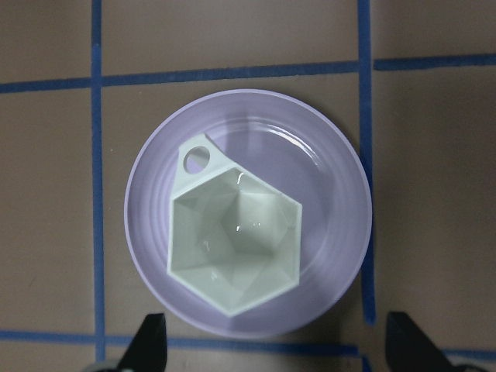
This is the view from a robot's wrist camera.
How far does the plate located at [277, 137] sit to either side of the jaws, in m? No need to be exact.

About 0.01 metres to the right.

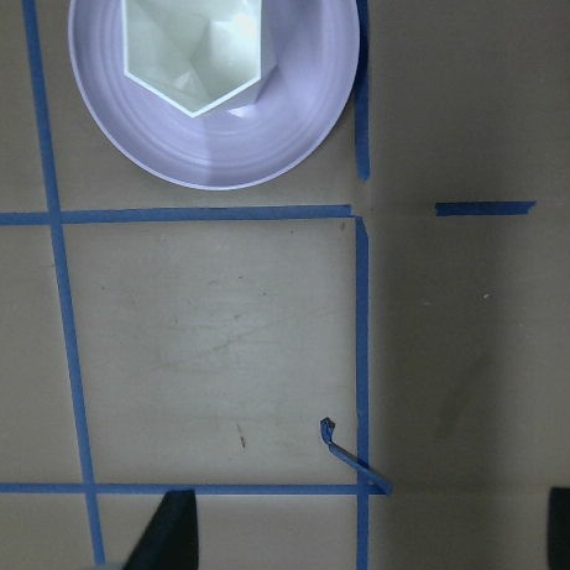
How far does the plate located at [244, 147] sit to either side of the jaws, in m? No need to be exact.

About 0.08 metres to the left.

